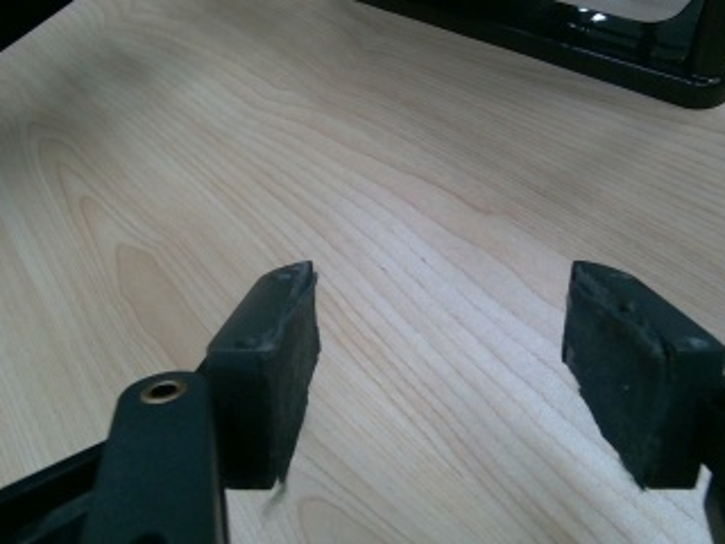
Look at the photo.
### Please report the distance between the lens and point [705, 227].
171 mm.

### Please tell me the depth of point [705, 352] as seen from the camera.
63 mm.

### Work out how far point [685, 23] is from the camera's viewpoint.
206 mm.

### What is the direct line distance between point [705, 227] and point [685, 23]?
102 mm.

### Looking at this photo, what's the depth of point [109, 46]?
398 mm.

